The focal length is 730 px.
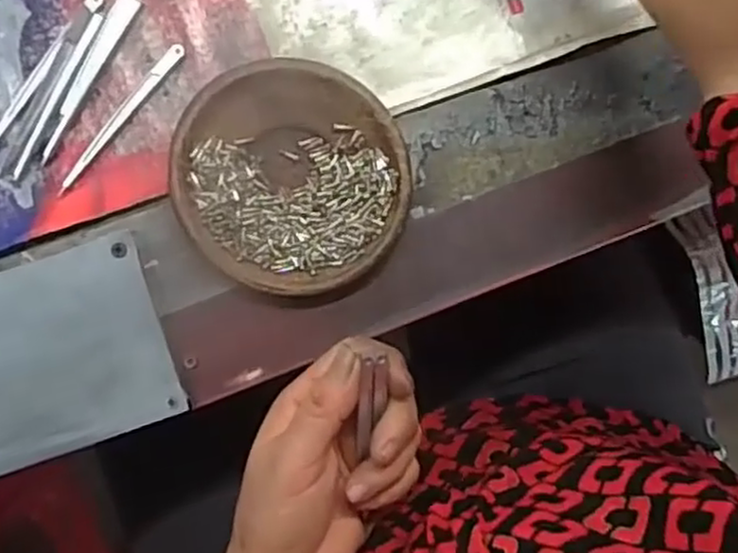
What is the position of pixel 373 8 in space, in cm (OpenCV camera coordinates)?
(0.2, -13.9, 37.8)

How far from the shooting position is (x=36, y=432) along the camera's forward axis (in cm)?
36.2

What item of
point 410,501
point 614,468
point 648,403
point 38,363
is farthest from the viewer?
point 648,403

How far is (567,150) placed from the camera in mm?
389

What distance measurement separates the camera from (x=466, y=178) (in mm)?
386

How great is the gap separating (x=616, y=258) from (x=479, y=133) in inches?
8.53

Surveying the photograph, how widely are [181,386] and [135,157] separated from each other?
11.8 cm

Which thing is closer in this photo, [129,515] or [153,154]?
[153,154]

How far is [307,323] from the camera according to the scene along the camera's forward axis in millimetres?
375

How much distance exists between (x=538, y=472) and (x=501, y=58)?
215 mm

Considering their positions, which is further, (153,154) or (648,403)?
(648,403)

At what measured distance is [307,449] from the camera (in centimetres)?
32.1

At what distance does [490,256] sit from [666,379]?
0.745 ft

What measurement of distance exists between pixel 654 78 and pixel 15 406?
37.2 centimetres

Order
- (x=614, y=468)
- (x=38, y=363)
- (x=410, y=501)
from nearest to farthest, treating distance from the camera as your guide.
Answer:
(x=614, y=468) < (x=38, y=363) < (x=410, y=501)

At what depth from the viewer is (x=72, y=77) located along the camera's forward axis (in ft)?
1.190

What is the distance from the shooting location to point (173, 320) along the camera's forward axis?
0.372 meters

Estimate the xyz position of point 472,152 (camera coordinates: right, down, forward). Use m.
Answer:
(0.055, -0.066, 0.386)

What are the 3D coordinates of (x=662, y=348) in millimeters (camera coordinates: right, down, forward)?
(216, 53, 532)

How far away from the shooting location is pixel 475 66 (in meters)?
0.383

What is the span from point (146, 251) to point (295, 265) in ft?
0.253

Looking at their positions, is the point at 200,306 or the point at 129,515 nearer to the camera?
the point at 200,306

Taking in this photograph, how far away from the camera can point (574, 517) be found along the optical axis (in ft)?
1.036
